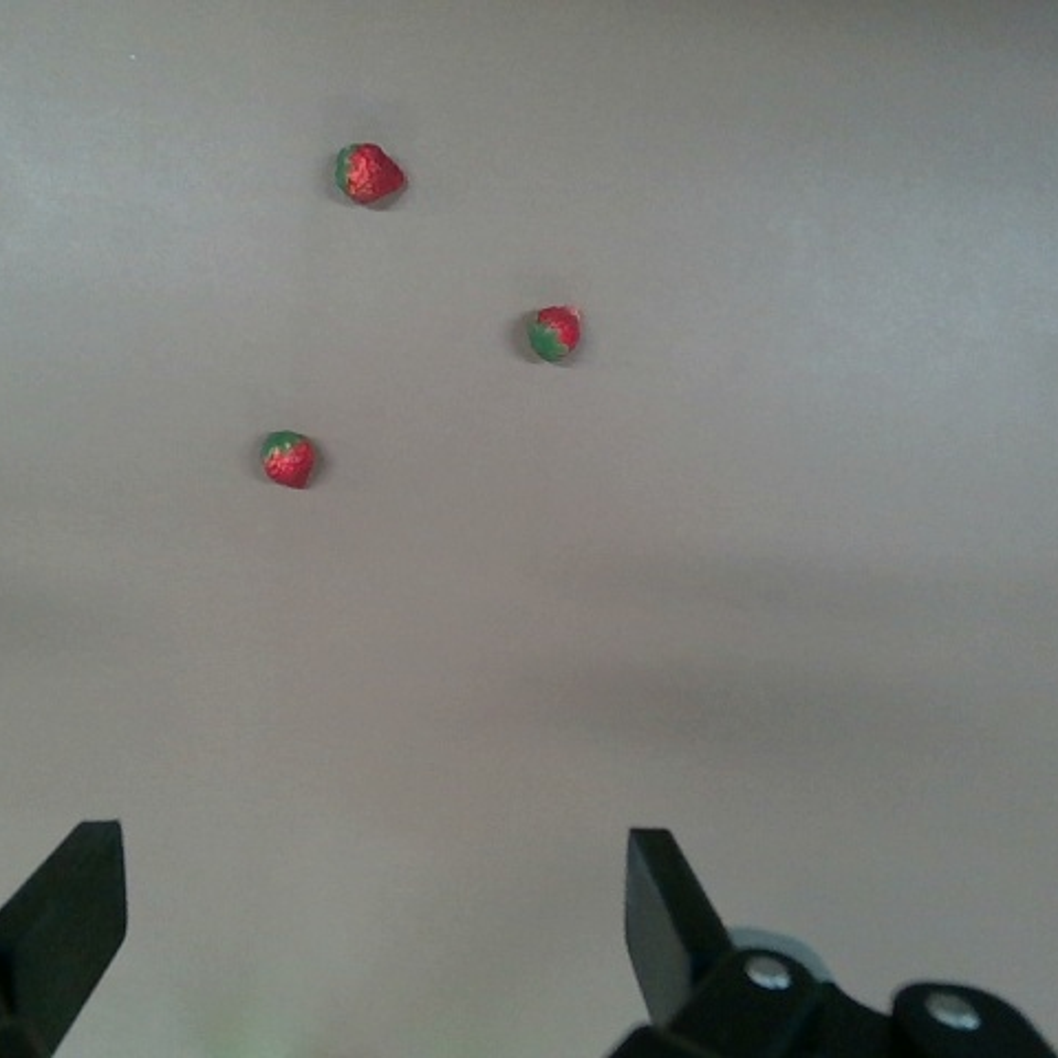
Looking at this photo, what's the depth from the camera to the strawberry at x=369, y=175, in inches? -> 19.4 inches.
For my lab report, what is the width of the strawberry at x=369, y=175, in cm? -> 3.4 centimeters.
